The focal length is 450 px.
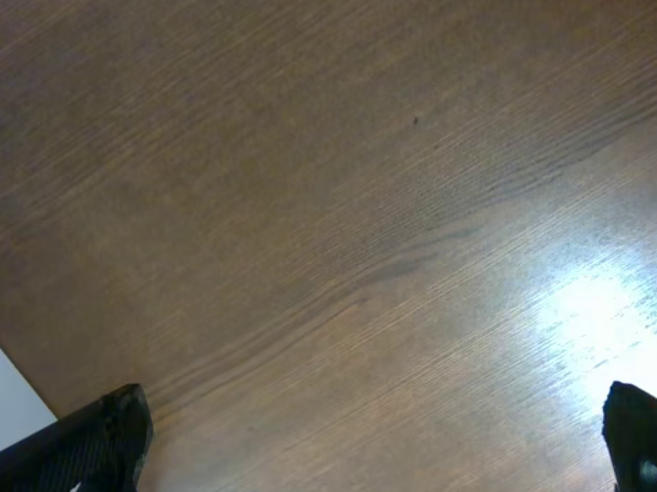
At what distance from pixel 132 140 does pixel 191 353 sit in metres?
0.160

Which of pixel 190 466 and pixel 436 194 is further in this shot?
pixel 190 466

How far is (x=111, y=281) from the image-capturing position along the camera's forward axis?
0.340 m

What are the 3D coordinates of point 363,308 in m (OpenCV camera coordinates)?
(0.027, 0.047, 0.339)

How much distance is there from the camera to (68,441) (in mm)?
74

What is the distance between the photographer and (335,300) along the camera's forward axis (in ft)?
1.110

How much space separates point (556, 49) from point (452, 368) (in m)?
0.248

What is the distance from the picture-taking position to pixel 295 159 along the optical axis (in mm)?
322

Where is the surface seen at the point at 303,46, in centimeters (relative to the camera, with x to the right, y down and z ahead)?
(-1.6, -13.7, 31.0)

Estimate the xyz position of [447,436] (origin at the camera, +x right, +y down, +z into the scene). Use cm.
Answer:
(9.6, 15.4, 35.4)

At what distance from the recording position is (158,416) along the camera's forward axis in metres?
0.357

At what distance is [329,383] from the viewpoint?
34.9cm

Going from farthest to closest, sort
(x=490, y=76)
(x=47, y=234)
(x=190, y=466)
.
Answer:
(x=190, y=466) → (x=47, y=234) → (x=490, y=76)

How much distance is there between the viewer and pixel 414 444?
35.6 centimetres

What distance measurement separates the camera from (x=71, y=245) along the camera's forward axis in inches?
13.24

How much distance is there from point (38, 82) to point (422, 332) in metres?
0.322

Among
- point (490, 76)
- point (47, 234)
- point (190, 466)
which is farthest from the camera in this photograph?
point (190, 466)

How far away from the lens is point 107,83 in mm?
318

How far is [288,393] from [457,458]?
0.486 ft

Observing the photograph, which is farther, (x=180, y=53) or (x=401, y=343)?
(x=401, y=343)

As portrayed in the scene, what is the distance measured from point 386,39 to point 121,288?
26.1 centimetres

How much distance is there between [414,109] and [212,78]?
0.464 ft

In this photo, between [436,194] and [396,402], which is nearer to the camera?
[436,194]
